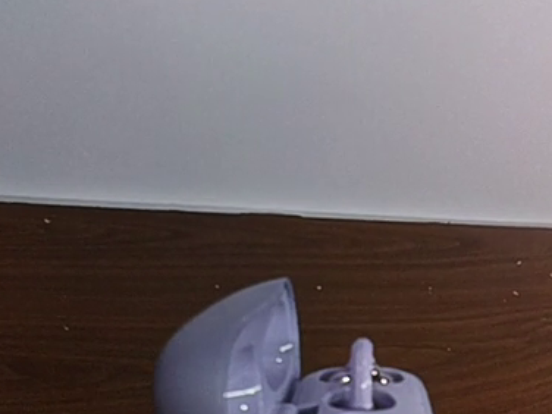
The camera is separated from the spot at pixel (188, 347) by 3 inches.
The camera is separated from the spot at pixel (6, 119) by 20 inches.
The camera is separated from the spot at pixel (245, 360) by 3 inches.
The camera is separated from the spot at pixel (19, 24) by 18 inches.
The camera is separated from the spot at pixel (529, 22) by 24 inches.
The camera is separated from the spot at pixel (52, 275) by 18 inches.
